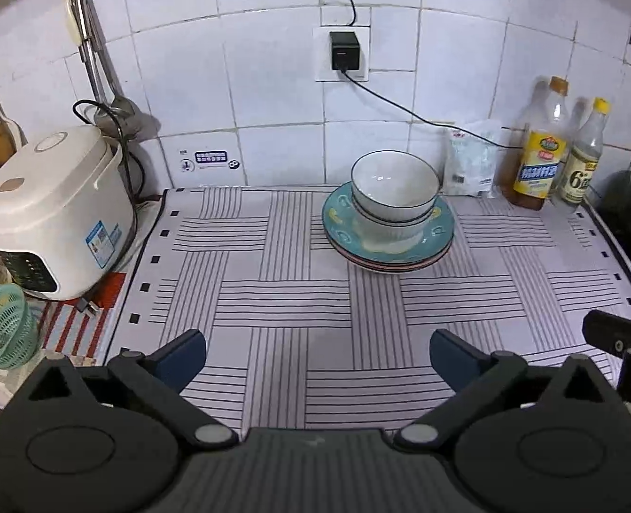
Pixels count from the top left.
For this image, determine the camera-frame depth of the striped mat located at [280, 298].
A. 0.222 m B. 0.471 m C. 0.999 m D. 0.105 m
B
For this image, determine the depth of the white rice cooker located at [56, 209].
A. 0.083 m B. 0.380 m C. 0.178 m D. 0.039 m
B
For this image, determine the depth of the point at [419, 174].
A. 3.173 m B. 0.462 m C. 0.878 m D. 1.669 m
B
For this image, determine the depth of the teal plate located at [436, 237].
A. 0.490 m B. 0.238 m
A
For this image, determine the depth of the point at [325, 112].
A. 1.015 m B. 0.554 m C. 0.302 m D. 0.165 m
B
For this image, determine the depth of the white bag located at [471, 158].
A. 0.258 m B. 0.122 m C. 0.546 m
C
